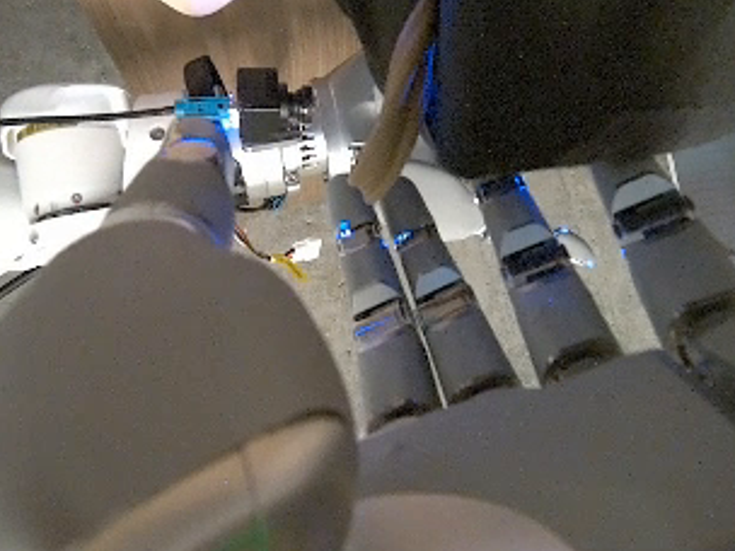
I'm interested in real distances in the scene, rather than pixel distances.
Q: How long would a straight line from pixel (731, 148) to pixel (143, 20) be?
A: 73.6 centimeters
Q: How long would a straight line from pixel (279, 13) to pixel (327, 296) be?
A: 46.2 centimeters
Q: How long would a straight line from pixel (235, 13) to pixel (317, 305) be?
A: 47.3 centimeters
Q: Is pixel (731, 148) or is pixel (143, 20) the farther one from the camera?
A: Pixel (731, 148)
